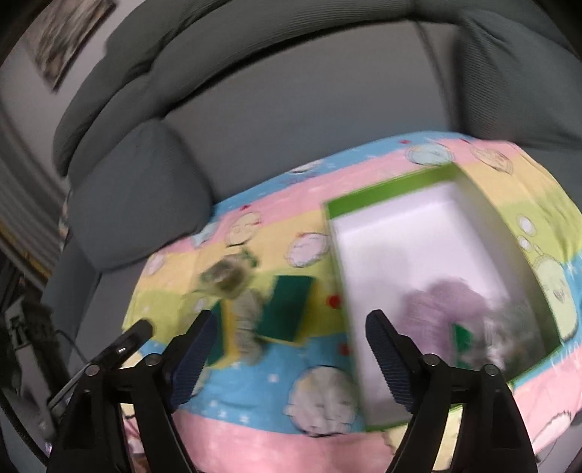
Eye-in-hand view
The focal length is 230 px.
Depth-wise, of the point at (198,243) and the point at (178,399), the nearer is the point at (178,399).
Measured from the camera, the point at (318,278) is 326 mm away.
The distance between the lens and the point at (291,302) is 283 mm.
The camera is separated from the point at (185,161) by 548 mm.
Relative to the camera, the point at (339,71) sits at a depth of 448 mm.
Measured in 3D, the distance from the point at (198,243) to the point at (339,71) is 558 mm.
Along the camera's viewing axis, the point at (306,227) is 411 mm out.
